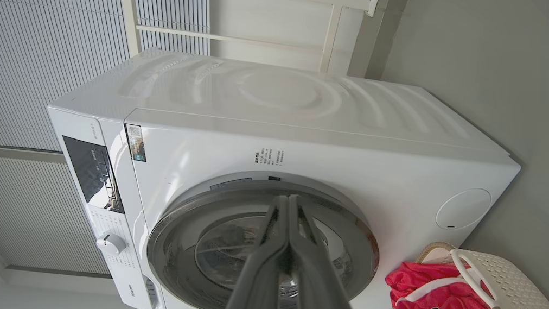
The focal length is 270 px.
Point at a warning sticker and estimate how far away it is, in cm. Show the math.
Location: (269, 157)
Edges: (255, 155), (284, 158)
Size in pixels = √((284 − 255)² + (158 − 155)²) = 29 px
True size ≈ 4.9 cm
Depth = focal length × true size / size in pixels = 270 × 4.9 / 29 = 45.6 cm
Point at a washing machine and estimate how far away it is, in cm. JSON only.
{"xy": [197, 135], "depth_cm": 42.6}
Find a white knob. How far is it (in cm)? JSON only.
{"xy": [110, 243], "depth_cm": 56.6}
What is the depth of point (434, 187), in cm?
47.5
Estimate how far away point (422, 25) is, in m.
0.835
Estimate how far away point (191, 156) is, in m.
0.448
